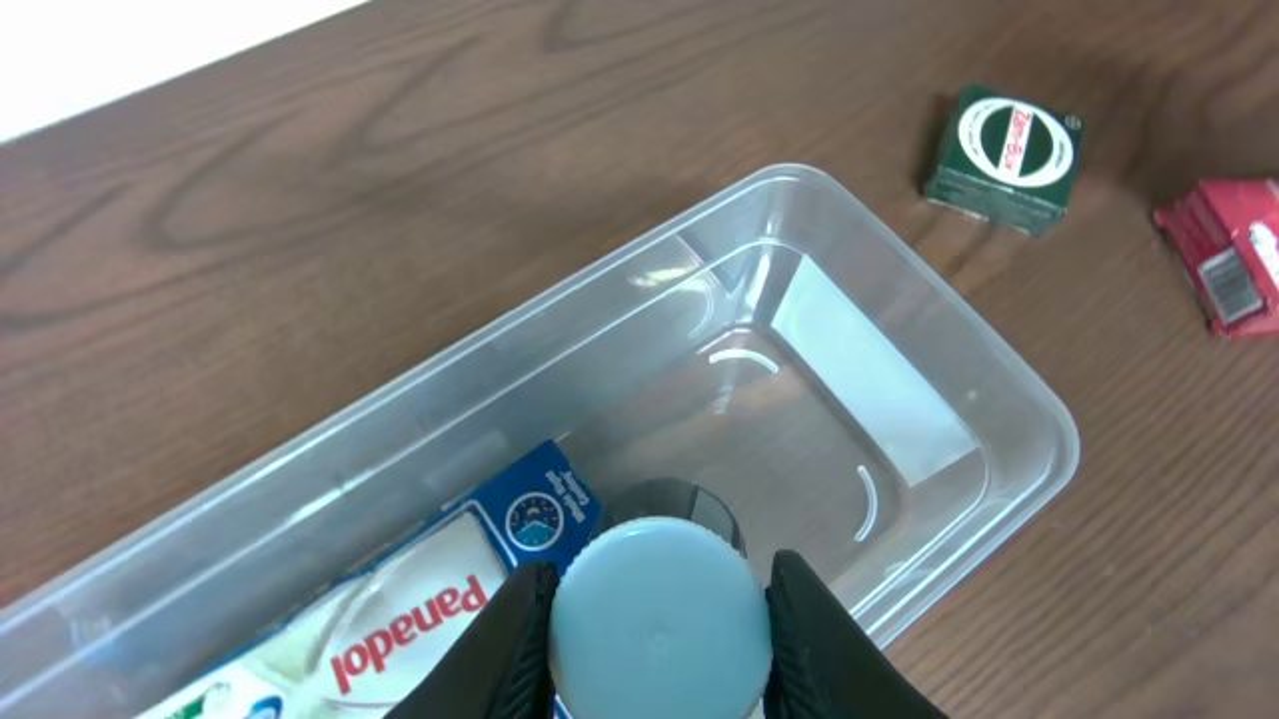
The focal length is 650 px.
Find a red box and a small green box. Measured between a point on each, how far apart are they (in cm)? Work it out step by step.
Red box: at (1220, 222), depth ≈ 29.6 cm
Small green box: at (1010, 142), depth ≈ 31.7 cm
Offset in the image plane ≈ 9.6 cm
Depth offset = 31.7 − 29.6 = 2.1 cm
Straight-line distance = √(offset in the image plane² + depth offset²) = √(9.6² + 2.1²) = 9.8 cm
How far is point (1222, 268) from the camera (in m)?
0.297
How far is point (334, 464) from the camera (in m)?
0.192
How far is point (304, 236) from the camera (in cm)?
32.4
